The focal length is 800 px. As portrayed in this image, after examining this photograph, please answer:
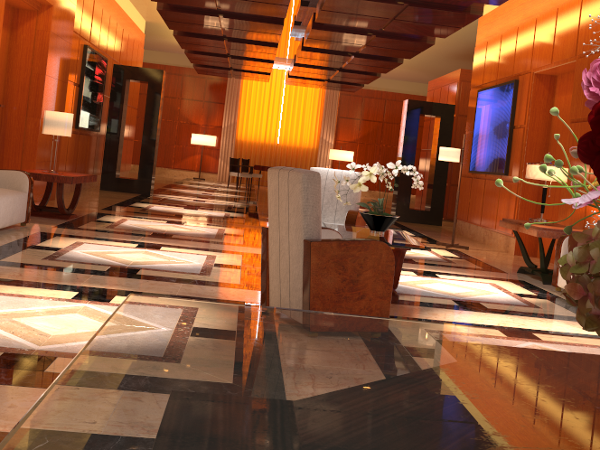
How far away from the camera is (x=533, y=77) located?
37.2 feet

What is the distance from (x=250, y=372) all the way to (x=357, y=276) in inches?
143

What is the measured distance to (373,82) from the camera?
2758cm

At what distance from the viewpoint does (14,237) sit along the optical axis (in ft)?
25.0

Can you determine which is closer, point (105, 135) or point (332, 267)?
point (332, 267)

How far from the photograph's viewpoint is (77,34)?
13.1m

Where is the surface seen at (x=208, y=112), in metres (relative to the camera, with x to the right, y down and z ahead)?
(-3.14, -3.85, 27.29)

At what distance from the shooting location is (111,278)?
594 centimetres

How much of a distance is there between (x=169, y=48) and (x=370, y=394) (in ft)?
85.2

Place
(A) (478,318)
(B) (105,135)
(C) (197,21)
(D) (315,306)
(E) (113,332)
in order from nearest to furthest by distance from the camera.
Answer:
(E) (113,332), (D) (315,306), (A) (478,318), (C) (197,21), (B) (105,135)

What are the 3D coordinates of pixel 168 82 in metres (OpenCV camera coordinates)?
(-4.48, -4.85, 27.11)

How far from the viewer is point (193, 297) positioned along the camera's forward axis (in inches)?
218

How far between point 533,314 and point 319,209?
2.66 metres

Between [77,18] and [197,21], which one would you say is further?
[197,21]

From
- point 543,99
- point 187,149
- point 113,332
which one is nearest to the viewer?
point 113,332

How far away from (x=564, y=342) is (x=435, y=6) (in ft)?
32.8

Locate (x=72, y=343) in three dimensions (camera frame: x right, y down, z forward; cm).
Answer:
(-111, 58, 399)

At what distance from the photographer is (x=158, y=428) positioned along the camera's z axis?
78 cm

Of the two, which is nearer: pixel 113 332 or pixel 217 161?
pixel 113 332

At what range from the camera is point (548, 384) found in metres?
1.11

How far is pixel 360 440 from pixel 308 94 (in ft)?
88.5

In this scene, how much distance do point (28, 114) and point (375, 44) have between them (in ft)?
21.2

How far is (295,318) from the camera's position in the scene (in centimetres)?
137
